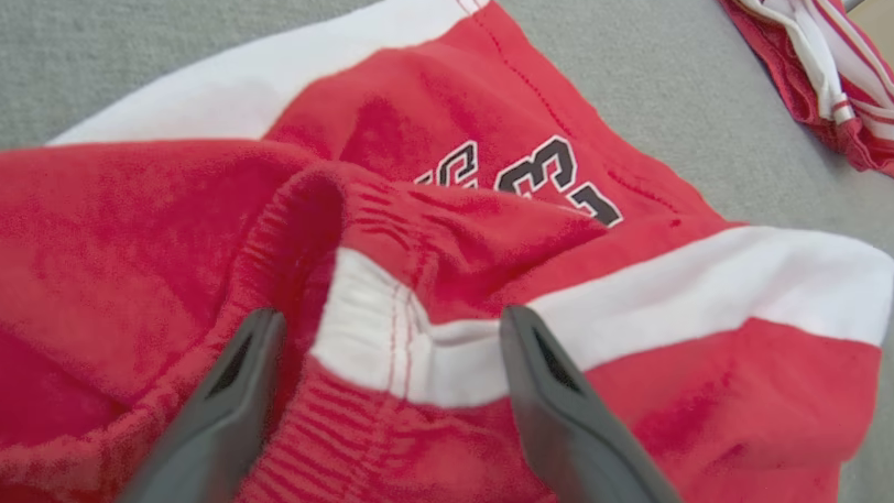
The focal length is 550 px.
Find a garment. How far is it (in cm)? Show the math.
Pixel: (847, 98)
Opposite edges: (776, 84), (853, 23)
Apparent size = √((853 − 776)² + (84 − 23)²) = 98 px
Physical size ≈ 5.5 cm
Depth = focal length × physical size / apparent size = 550 × 5.5 / 98 = 30.9 cm
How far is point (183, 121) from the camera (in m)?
0.117
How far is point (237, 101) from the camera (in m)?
0.122
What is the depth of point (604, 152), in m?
0.181
